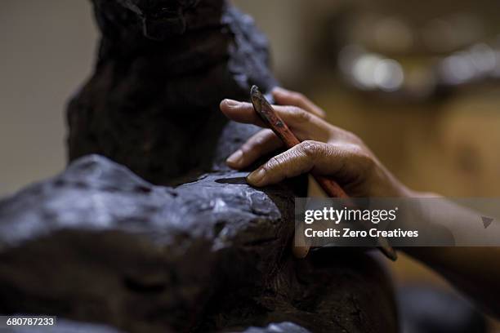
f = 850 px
### What's the straight distance from the sculpting tool seen at <294, 141> over to point <156, 113>?
I get 18.6 cm.

### When you look at this picture and think about how far things are from the camera, which would you say is nearer, point <140, 231> or the sculpting tool?
Point <140, 231>.

### Guess how far point <156, 127> is from the lens.
Depth: 83.9 cm.

### Distance of point <156, 113> from the lens?
The depth is 84.4 cm.

### Please tell me the depth of point <81, 260> as seen from the camera.
I'd say 55.7 cm.

### Give an estimate of the distance between point <156, 127> and point <81, 260>.
Somewhere around 30.0 cm.

